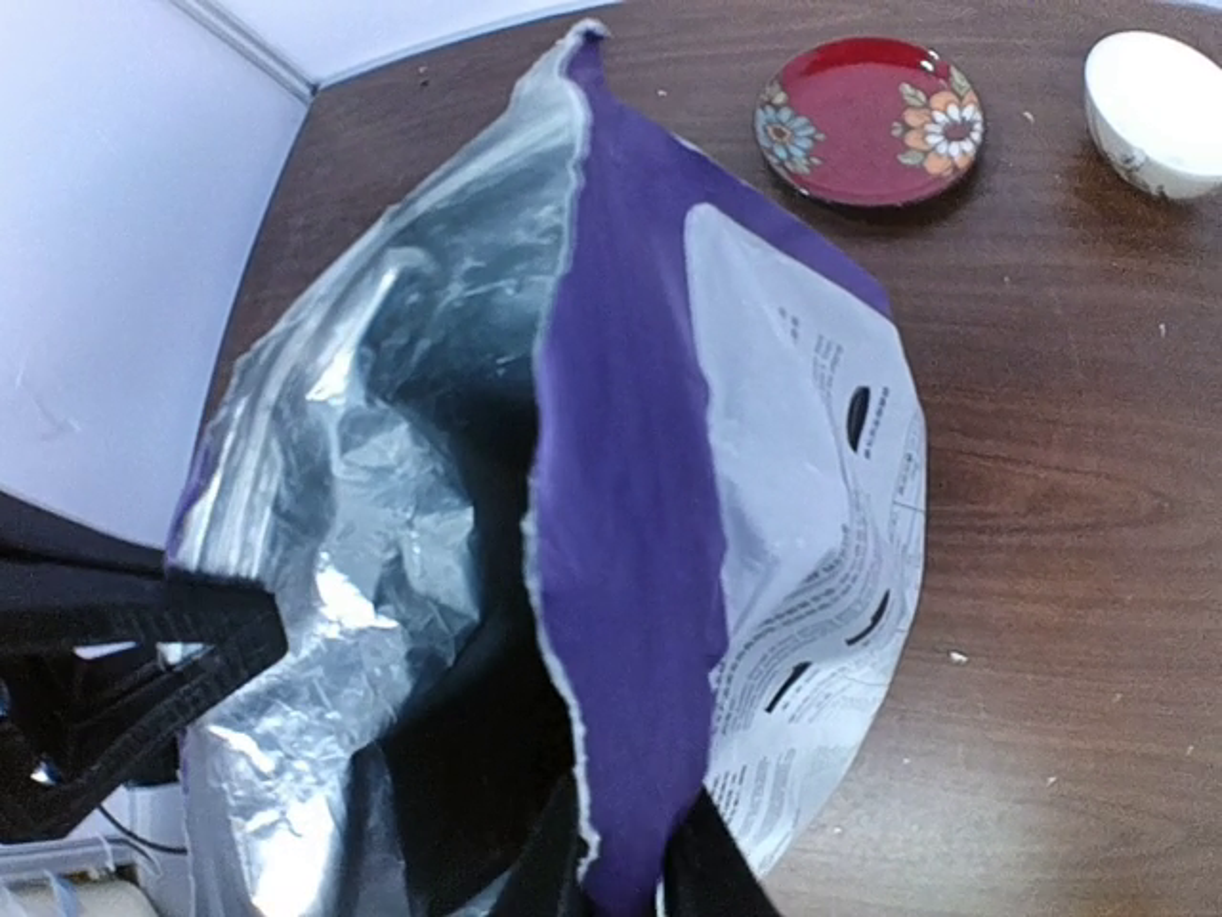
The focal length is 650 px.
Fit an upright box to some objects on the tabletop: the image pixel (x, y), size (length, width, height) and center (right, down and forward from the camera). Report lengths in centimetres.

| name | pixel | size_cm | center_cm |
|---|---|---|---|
| red floral plate | [848, 121] | [15.4, 14.6, 1.7] | [17.7, -23.2, 37.8] |

